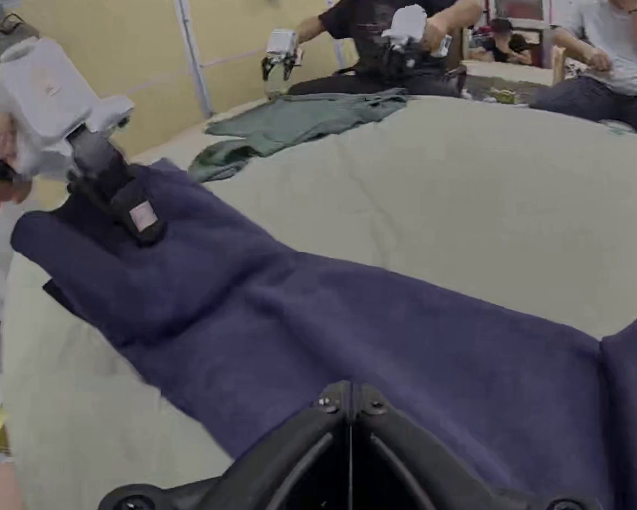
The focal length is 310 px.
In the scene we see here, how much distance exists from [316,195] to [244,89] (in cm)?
145.9

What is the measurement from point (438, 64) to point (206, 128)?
0.910 meters

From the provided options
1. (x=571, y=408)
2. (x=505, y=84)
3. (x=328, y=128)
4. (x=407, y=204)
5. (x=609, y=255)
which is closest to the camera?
(x=571, y=408)

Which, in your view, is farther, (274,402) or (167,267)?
(167,267)

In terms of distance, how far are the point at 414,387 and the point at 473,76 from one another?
1.848 metres

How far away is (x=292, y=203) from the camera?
41.9 cm

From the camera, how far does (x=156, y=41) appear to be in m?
1.139

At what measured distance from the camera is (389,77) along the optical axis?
1016mm

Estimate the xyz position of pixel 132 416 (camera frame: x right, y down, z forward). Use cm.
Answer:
(-15.4, 12.8, 20.2)

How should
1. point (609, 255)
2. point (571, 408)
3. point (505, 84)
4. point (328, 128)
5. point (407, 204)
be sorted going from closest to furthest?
1. point (571, 408)
2. point (609, 255)
3. point (407, 204)
4. point (328, 128)
5. point (505, 84)

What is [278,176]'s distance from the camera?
0.511 metres

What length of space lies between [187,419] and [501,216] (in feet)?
1.186

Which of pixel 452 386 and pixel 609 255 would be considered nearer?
pixel 452 386

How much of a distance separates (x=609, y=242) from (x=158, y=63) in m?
1.720

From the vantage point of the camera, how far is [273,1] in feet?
4.616

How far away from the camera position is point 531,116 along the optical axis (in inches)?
23.64

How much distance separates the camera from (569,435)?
116mm

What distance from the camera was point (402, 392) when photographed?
159mm

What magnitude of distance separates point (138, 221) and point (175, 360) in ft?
0.376

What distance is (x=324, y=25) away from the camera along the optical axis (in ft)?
3.699

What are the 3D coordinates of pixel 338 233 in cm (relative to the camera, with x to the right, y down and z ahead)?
(2.2, -2.4, 33.9)

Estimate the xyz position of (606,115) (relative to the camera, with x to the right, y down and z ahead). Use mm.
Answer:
(974, -489, 674)
